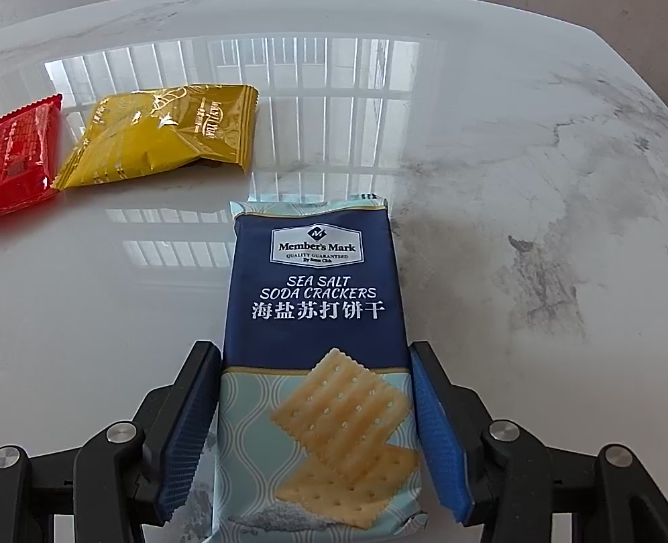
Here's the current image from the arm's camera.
The yellow packet at column 165, row 133 lies at roughly 17 cm from the camera.
Relative to the camera, point column 507, row 294 sits at a depth of 15 cm.
In this image, the depth of point column 147, row 343 is roughly 13 cm.
A straight line from the white marble table at column 546, row 166 to the red packet at column 15, row 161 would be 28 cm long.
The depth of point column 387, row 320 is 12 cm.
The depth at the blue soda cracker packet at column 316, row 362 is 11 cm.
